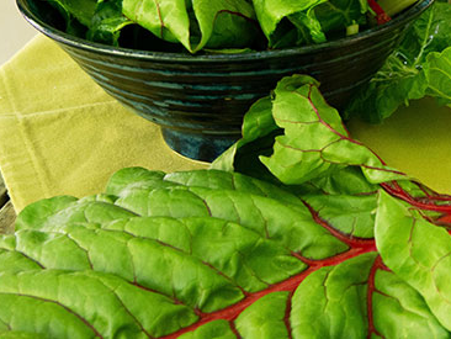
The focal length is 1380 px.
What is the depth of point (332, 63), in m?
0.739
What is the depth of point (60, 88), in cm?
87.0
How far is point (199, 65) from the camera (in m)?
0.710
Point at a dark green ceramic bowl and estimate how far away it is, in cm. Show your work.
Pixel: (223, 78)
Edges: (38, 30), (390, 52)
Size in the image = √((390 − 38)² + (52 − 30)²) = 353 px
Physical size ≈ 18.8 cm
Distance = focal length × physical size ÷ size in the image = 1380 × 18.8 ÷ 353 = 73.5 cm
